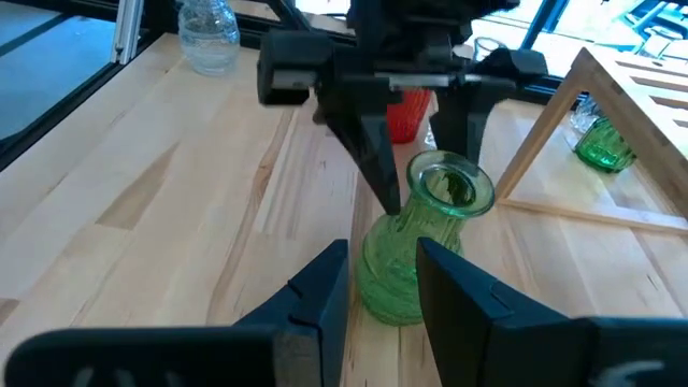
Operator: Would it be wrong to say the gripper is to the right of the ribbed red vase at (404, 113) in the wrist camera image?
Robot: Yes
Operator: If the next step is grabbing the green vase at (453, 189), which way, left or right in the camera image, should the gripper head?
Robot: Right
